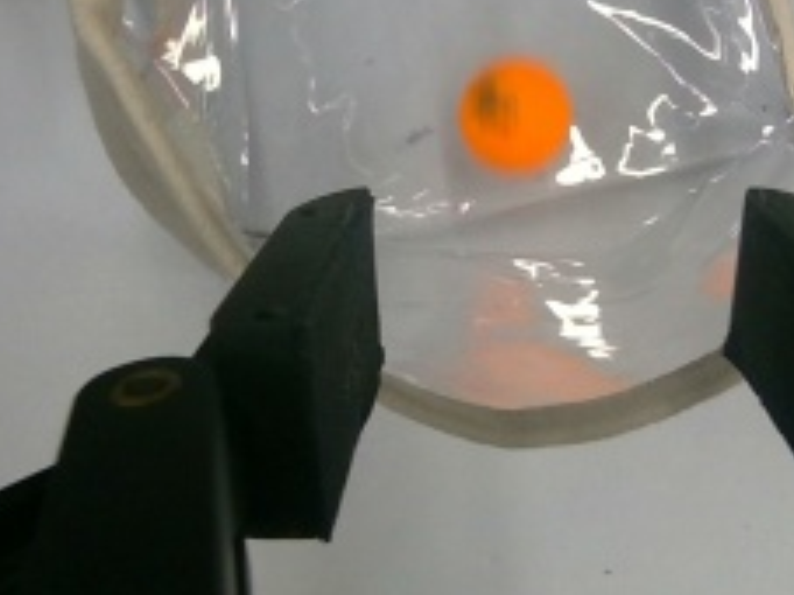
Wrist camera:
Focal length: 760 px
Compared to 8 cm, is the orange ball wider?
nope

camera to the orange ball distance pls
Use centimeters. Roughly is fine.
31 cm

